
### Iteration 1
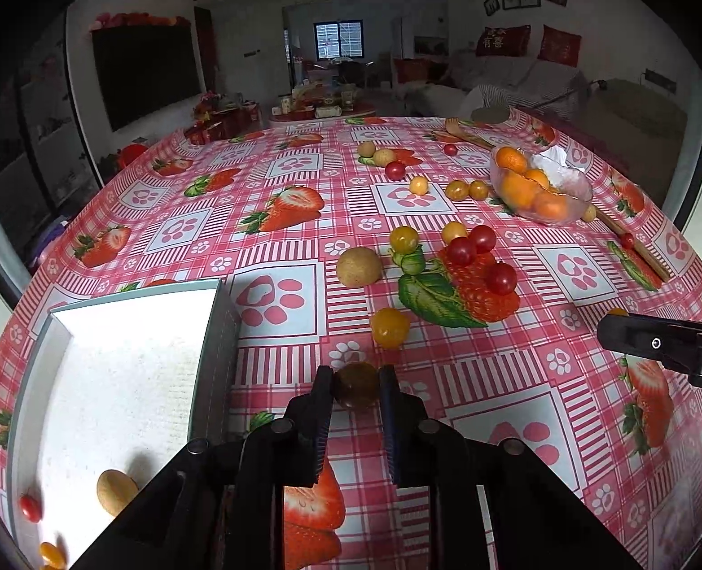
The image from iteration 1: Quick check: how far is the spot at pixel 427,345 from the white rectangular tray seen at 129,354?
19.8 centimetres.

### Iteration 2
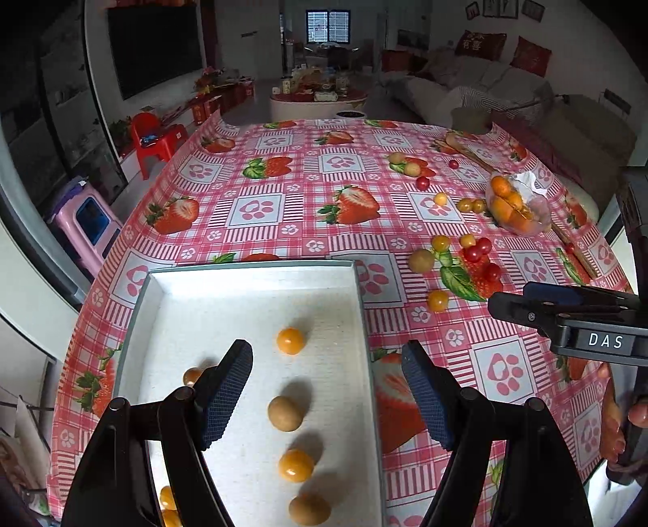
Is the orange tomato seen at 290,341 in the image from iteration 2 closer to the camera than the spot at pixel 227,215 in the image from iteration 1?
Yep.
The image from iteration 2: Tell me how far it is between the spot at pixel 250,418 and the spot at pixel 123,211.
178.8 centimetres.
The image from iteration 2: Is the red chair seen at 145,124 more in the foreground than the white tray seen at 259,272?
Nope.
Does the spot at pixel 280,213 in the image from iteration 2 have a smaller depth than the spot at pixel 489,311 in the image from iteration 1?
Nope.
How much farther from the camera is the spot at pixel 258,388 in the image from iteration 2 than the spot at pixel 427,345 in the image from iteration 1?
3.1 centimetres.
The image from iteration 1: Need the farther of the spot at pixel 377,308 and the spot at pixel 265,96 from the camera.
The spot at pixel 265,96.
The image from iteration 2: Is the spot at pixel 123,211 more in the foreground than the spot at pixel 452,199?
Nope.
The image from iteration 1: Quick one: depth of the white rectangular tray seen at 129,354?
14.3 centimetres.
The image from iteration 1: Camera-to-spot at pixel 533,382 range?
12.4 centimetres.
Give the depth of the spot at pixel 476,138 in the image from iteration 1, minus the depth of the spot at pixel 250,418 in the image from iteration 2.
25.0 centimetres.
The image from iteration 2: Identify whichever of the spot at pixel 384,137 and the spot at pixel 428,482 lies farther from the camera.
The spot at pixel 384,137.
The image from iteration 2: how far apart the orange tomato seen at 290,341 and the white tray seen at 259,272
7.0 centimetres.
